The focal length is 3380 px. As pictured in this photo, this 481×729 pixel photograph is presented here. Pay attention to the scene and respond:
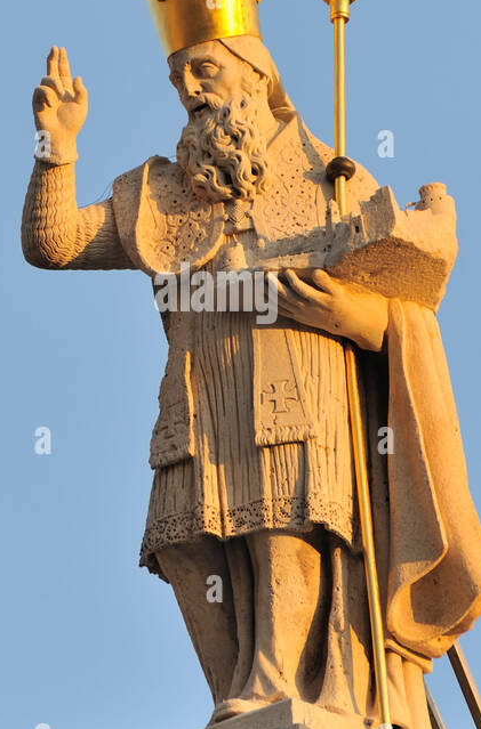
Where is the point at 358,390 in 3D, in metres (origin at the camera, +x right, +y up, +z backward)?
(0.46, -0.10, -13.16)

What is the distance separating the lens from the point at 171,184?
13698 millimetres

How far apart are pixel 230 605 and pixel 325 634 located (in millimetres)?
442

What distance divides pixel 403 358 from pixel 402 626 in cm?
107

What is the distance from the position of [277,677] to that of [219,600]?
0.55 metres

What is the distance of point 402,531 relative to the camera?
12774mm

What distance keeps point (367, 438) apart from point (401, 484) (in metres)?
0.32

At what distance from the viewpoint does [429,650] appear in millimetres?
12785

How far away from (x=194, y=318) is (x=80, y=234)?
644 millimetres

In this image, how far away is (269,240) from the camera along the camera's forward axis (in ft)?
43.5

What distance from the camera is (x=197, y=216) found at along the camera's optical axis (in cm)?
1354

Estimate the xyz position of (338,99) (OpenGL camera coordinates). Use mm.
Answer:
(399, 1078, -13724)

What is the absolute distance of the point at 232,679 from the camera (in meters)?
12.9

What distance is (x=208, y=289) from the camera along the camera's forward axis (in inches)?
521

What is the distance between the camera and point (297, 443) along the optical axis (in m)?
12.8

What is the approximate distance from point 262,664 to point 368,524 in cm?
68

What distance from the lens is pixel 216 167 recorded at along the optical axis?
13.5 metres

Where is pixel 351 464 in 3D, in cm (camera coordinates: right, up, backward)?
(42, -38, -1292)
